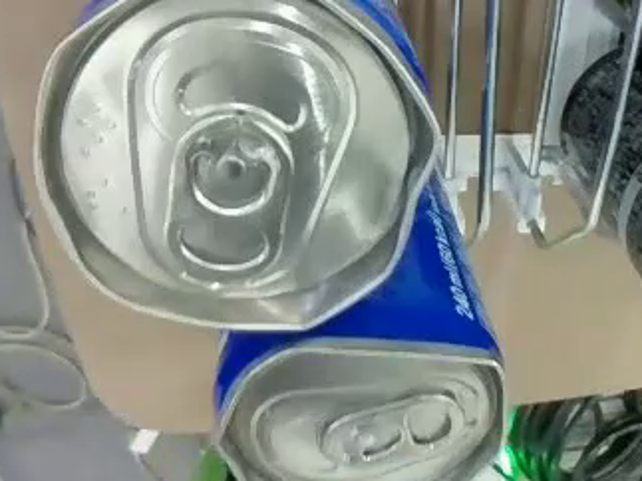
### Which one's nearer, the point at (201, 269) or the point at (551, 301)?
The point at (201, 269).

### For this image, determine the depth of the point at (229, 446). Roughly is fine. Spell it out.
Five inches.

### Figure out whether the point at (26, 16) or the point at (195, 362) is nearer the camera.
The point at (26, 16).

### Guess how far the point at (211, 173) is from the lens. Roughly is fine. Spell it out.
Three inches.

### How far away does the point at (146, 221) sit from the point where this was shot? Roughly is fine. Spell it out.
Four inches.

### If you stretched a string from the point at (211, 173) straight to the point at (551, 301), how long would it be? Roughly is fine. Spell it out.
Nine inches.

